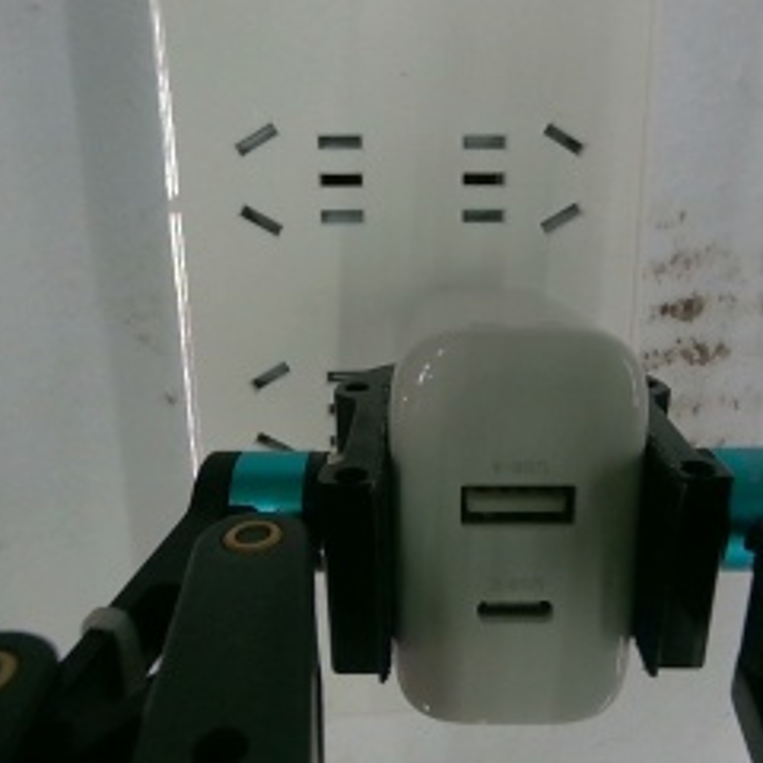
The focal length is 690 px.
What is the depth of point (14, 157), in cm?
14.3
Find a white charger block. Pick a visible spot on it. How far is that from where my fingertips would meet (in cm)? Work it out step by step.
Where the fingertips would meet: pixel (476, 421), depth ≈ 11.2 cm
White charger block: pixel (519, 398), depth ≈ 8.0 cm
Forward = object depth - fingertip depth = 8.0 - 11.2 = -3.2 cm
Right of the fingertips ≈ 0.3 cm
Down from the fingertips ≈ -0.4 cm
Distance = √(forward² + right² + down²) = √((-3.2)² + 0.3² + (-0.4)²) = 3.2 cm
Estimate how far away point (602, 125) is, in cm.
12.2
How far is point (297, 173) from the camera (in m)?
0.121
